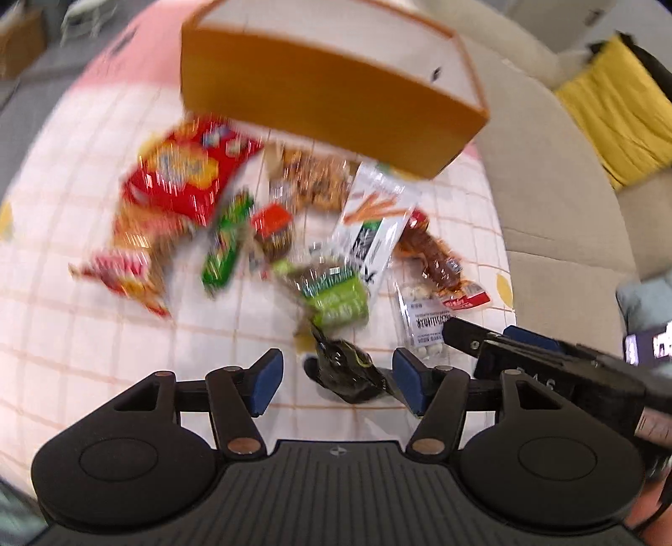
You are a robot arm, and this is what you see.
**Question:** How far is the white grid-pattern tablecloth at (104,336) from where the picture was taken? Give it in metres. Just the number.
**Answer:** 0.186

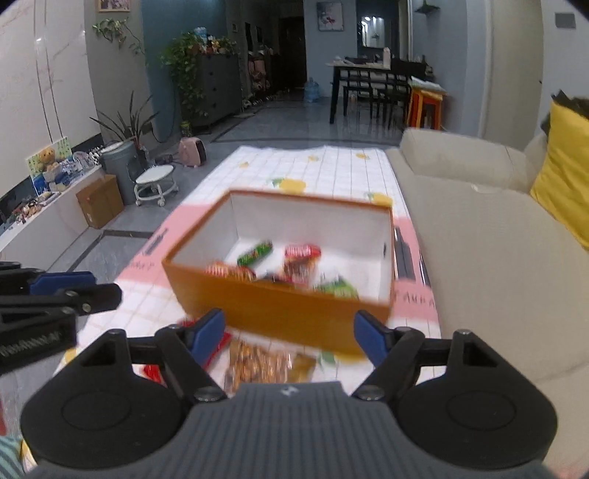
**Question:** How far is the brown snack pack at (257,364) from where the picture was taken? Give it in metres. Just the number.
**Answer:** 0.321

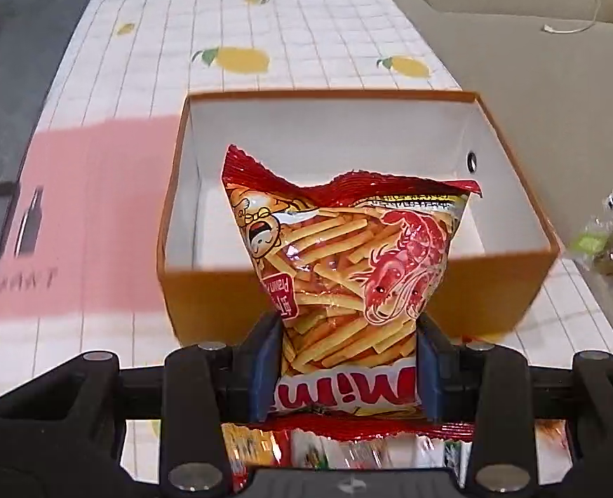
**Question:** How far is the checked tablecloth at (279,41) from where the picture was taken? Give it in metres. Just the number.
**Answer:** 0.770

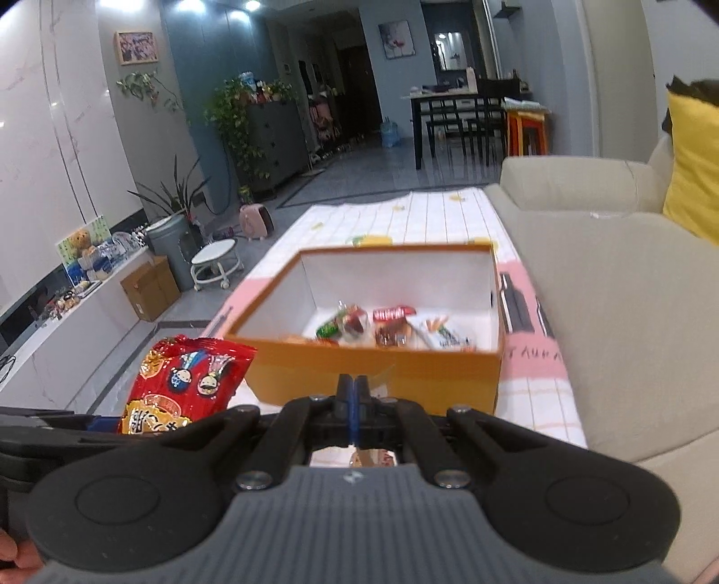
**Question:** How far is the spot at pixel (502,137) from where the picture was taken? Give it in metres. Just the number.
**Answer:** 2.943

